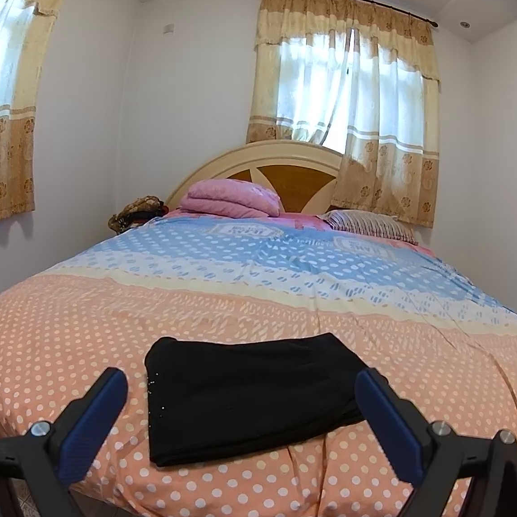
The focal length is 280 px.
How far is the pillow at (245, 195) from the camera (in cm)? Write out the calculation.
Actual span ≈ 54.3 cm
Endpoints: (194, 183), (280, 203)
Span in the image = √((280 - 194)² + (203 - 183)²) = 88 px
Depth = focal length × actual span / span in the image = 280 × 54.3 / 88 = 172.8 cm
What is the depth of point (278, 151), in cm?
178.8
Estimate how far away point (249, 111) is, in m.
1.748
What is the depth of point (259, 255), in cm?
89.6
